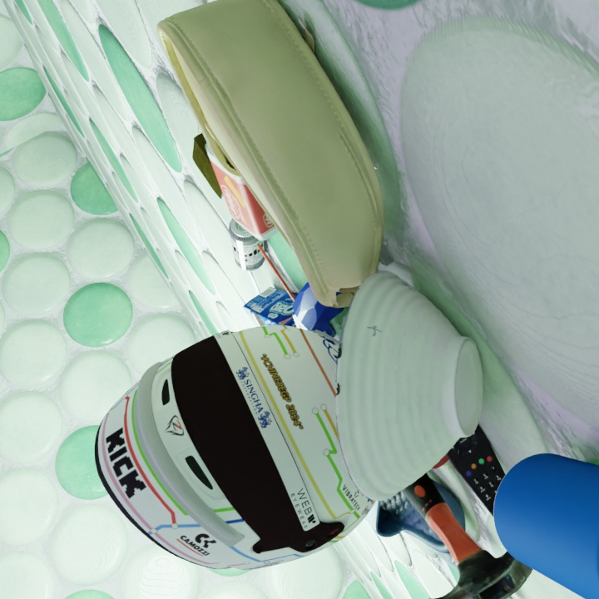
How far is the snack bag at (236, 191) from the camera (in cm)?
88.7
